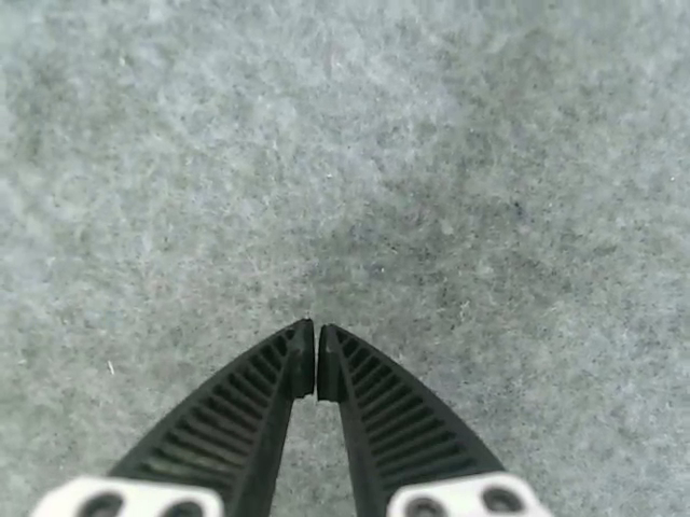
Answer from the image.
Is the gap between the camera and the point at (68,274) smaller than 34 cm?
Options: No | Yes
Yes
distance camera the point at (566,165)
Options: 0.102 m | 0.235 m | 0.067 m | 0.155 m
0.155 m
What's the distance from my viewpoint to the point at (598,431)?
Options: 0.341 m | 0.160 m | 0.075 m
0.160 m
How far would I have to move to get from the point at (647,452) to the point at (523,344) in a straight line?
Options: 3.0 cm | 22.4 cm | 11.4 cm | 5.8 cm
5.8 cm
